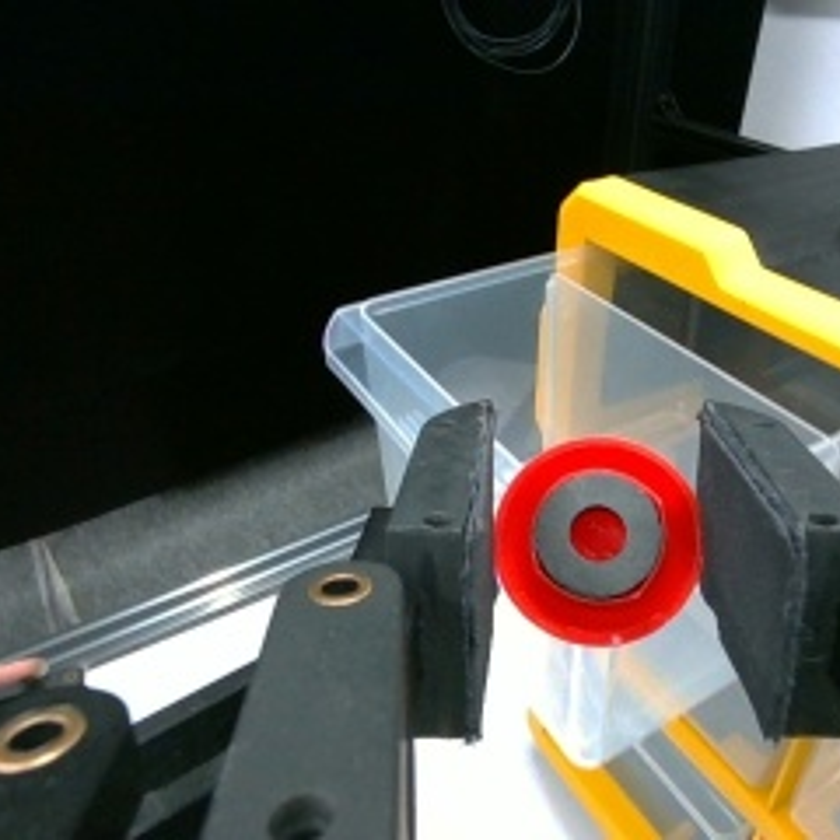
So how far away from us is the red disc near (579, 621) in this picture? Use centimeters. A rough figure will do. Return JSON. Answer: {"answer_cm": 9}
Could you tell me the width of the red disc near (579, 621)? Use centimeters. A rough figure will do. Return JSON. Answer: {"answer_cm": 2}
